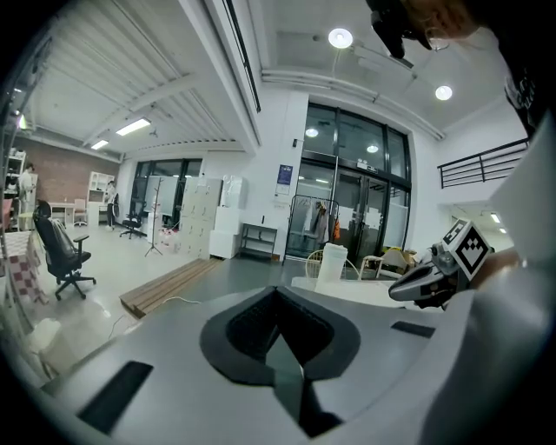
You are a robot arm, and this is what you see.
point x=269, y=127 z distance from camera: 2.74 m
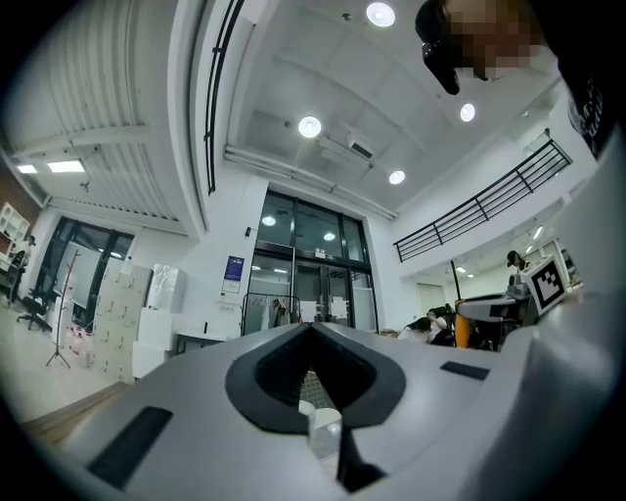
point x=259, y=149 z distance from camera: 3.89 m
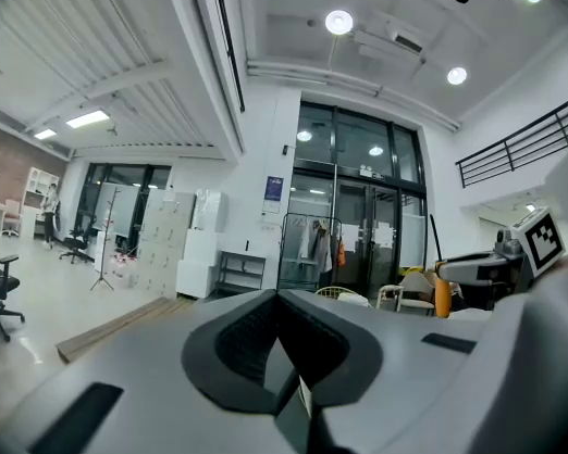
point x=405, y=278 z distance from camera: 1.98 m
